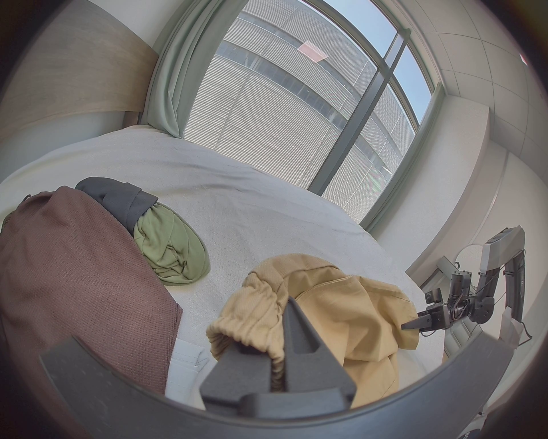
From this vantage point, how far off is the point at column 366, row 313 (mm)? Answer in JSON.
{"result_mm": 126}
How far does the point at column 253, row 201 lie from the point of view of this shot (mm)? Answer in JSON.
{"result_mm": 509}
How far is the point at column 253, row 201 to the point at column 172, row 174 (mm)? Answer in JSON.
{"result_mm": 274}
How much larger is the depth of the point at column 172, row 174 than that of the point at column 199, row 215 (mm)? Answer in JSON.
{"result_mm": 70}
